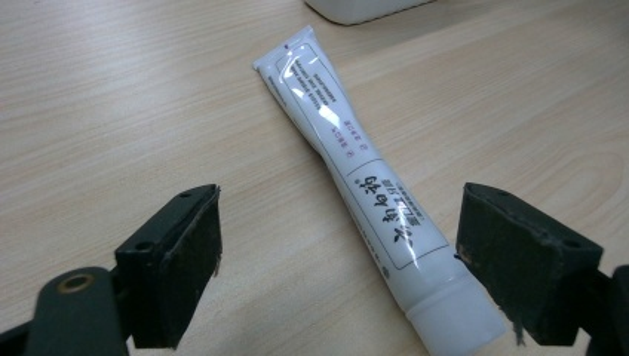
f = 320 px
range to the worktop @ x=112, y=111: 18.4 cm
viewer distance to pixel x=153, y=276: 6.1 cm
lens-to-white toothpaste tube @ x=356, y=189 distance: 13.3 cm
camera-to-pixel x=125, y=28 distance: 23.6 cm
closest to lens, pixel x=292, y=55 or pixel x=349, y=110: pixel x=349, y=110
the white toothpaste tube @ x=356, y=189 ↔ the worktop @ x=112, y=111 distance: 14.9 cm
